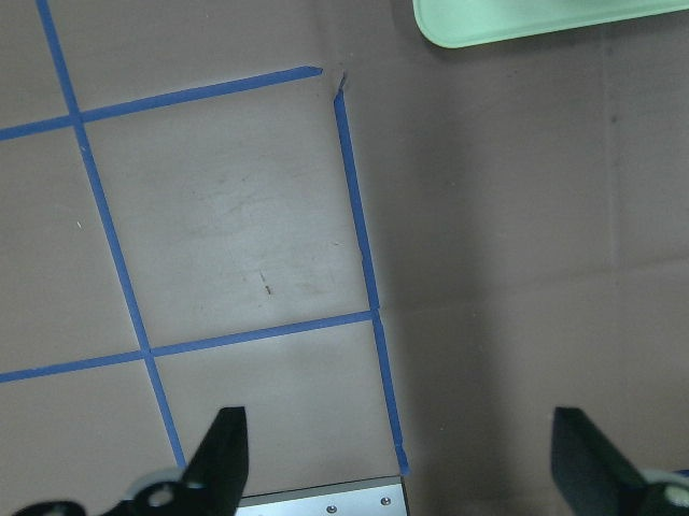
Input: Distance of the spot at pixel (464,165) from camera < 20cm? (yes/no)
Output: No
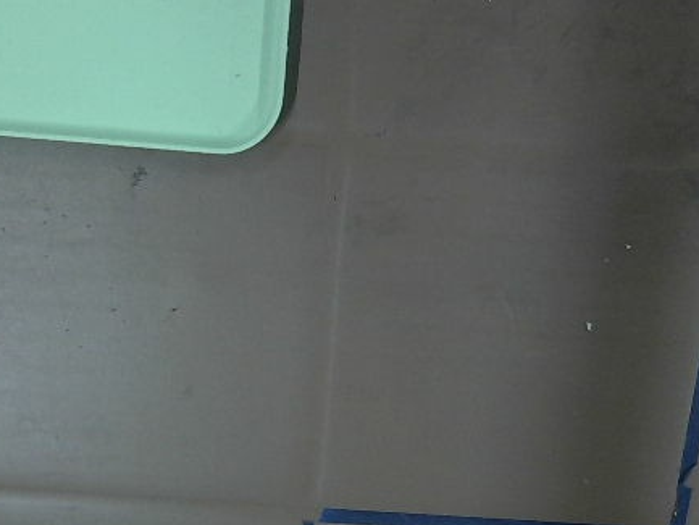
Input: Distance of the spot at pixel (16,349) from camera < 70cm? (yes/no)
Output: Yes
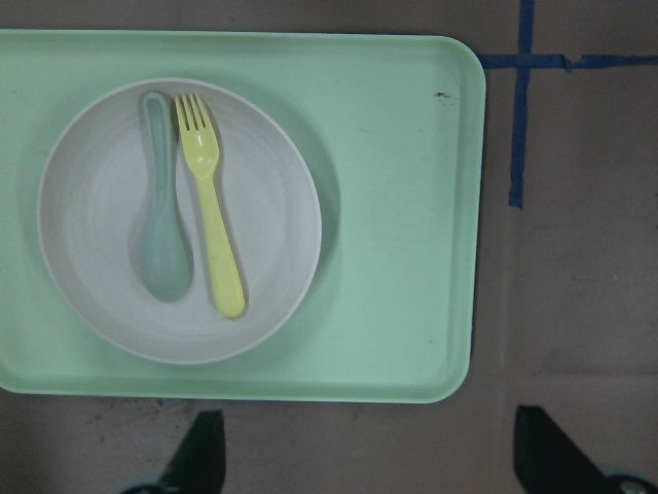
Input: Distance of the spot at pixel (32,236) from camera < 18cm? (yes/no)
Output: No
